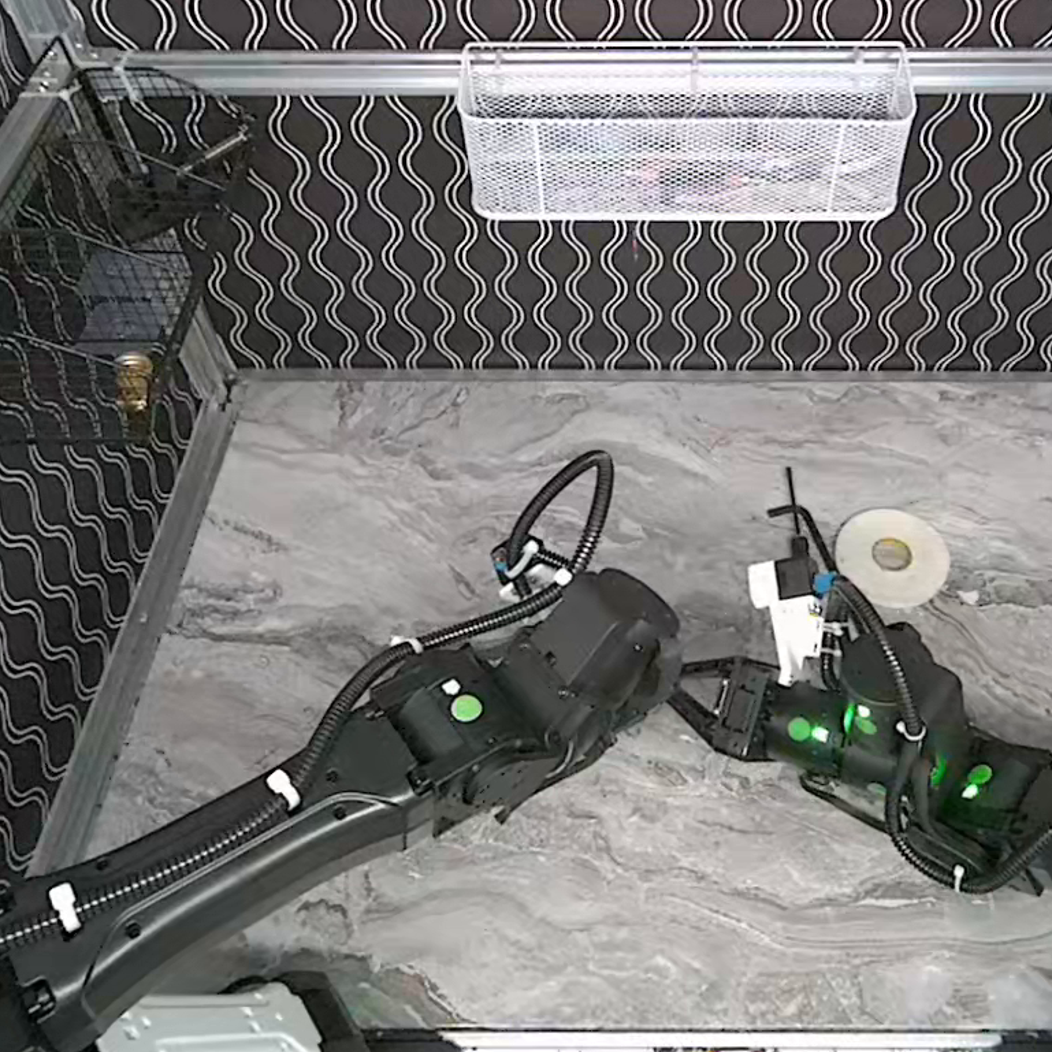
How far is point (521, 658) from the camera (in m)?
0.568
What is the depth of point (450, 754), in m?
0.501
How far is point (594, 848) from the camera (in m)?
0.878
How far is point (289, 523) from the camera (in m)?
1.096
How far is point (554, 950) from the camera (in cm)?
82.7
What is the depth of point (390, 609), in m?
1.028
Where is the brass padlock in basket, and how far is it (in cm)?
(134, 368), 82.4 cm
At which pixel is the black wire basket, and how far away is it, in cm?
(63, 301), 95.1 cm
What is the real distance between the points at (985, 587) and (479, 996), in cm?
61.2
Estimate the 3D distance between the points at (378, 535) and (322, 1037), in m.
0.535
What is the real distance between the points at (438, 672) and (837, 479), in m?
0.683
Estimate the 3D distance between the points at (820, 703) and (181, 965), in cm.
40.6
